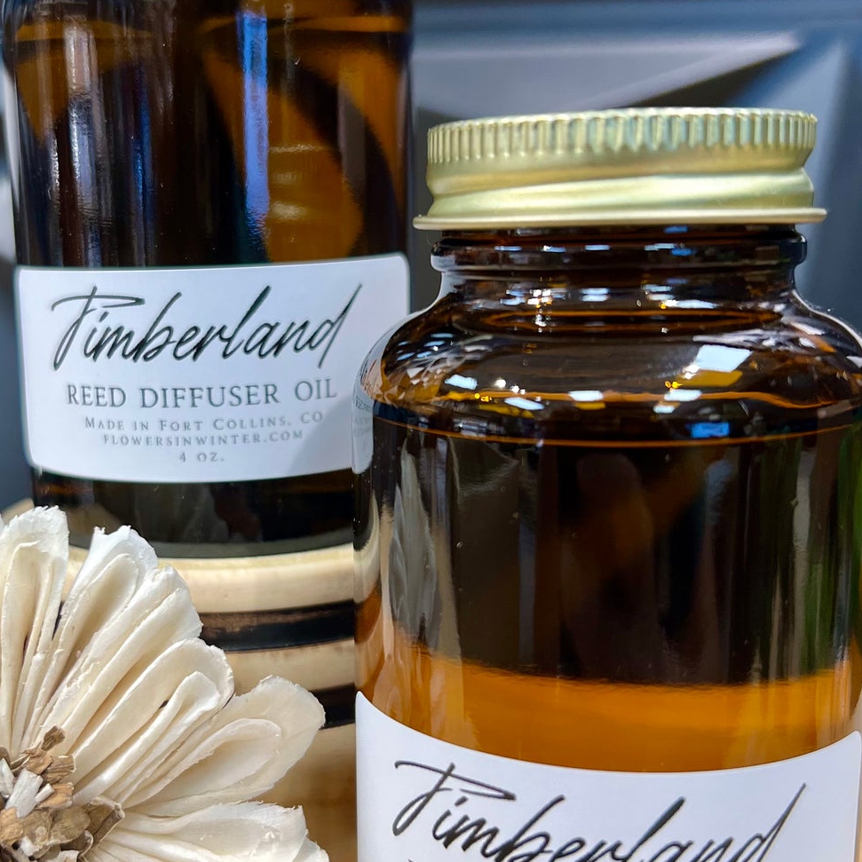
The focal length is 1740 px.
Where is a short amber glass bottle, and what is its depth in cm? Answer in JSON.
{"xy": [615, 625], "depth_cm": 17.1}
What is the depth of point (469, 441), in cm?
17.6
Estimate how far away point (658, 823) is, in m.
0.173
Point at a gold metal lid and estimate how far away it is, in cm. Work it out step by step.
Pixel: (622, 168)
Endpoints: (427, 175), (803, 164)
Size in pixels = √((803 − 427)² + (175 − 164)²) = 376 px
True size ≈ 3.6 cm
Depth = focal length × true size / size in pixels = 1740 × 3.6 / 376 = 16.7 cm
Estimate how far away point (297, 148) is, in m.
0.205
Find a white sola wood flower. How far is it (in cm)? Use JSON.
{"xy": [13, 832], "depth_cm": 18.6}
